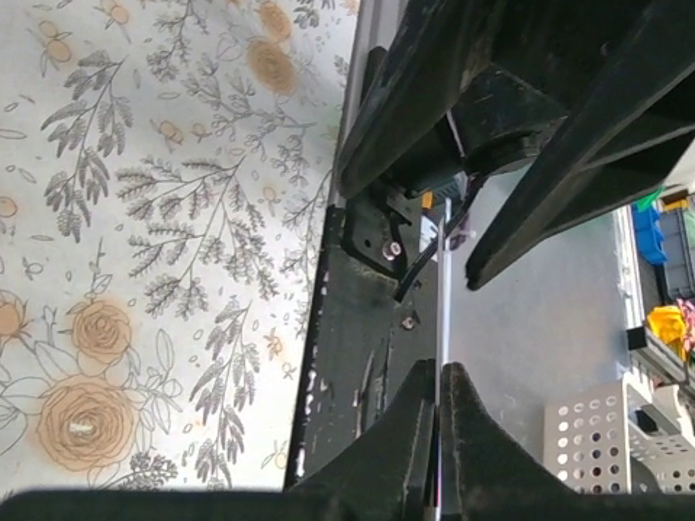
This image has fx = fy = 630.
Comparing the point at (420, 495) with the point at (276, 26), the object at greater depth is the point at (276, 26).
The camera is separated from the point at (295, 436) by 14.1 inches.
The distance from the camera to the point at (428, 96) is 6.5 inches.
From the viewpoint of this photo, the point at (572, 177) is 5.8 inches away.
The estimated distance from the point at (626, 486) to the point at (584, 76) is 15.2 inches.
The real-world distance between the point at (572, 177) and the point at (276, 26) is approximately 14.0 inches.
The point at (626, 486) has a depth from the camera of 17.8 inches.
The point at (584, 76) sits 7.1 inches from the camera.
